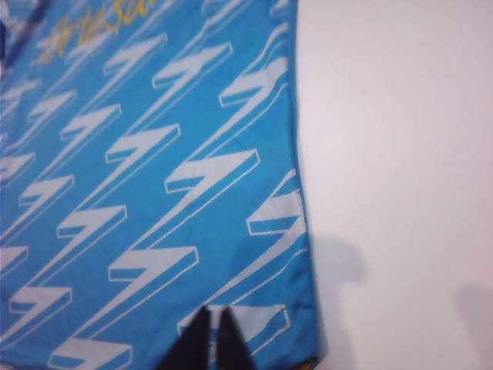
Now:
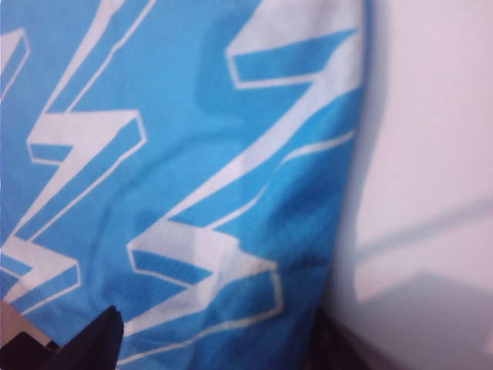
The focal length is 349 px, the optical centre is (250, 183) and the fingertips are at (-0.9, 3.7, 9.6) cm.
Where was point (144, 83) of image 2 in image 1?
[202, 233]
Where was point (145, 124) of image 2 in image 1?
[199, 253]
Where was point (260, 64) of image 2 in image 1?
[261, 225]
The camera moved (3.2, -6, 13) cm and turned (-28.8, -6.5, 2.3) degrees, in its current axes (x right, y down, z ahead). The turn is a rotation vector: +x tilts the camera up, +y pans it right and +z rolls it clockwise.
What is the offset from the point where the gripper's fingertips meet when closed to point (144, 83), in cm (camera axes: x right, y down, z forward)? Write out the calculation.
Same point in image 1: (202, 233)
Lens distortion: small
Without the rotation = (202, 233) rotated by (28.8, 6.5, -2.3) degrees = (240, 53)
Shift in x = 240 - 144 = 96 px
Pixels from centre = 240 - 250 = -10 px
Depth = (focal length * move right - pixels from centre * move ahead) / shift = (349 * 3.2 - (-10) * 13) / 96 = (1116.8 - (-130)) / 96 = 1246.8 / 96 = 13.0 cm
Right of the camera = (x - centre x) * depth / focal length = (144 - 250) * 13.0 / 349 = -3.9 cm
Down from the camera = (y - centre y) * depth / focal length = (83 - 183) * 13.0 / 349 = -3.7 cm
Offset = (right, down, depth) - fingertips = (-3.9, -3.7, 13.0) - (-0.9, 3.7, 9.6) = (-3.0, -7.4, 3.4) cm
If I closed now, would that point be between the fingertips? no
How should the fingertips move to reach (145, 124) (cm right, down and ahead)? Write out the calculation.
Same point in image 1: (199, 253)
Lens distortion: small
Without the rotation = (199, 253) rotated by (28.8, 6.5, -2.3) degrees = (238, 75)
Shift in x = 238 - 145 = 93 px
Pixels from centre = 238 - 250 = -12 px
Depth = (focal length * move right - pixels from centre * move ahead) / shift = (349 * 3.2 - (-12) * 13) / 93 = (1116.8 - (-156)) / 93 = 1272.8 / 93 = 13.7 cm
Right of the camera = (x - centre x) * depth / focal length = (145 - 250) * 13.7 / 349 = -4.1 cm
Down from the camera = (y - centre y) * depth / focal length = (124 - 183) * 13.7 / 349 = -2.3 cm
Offset = (right, down, depth) - fingertips = (-4.1, -2.3, 13.7) - (-0.9, 3.7, 9.6) = (-3.2, -6.0, 4.1) cm
If I closed now, would that point be between the fingertips? no
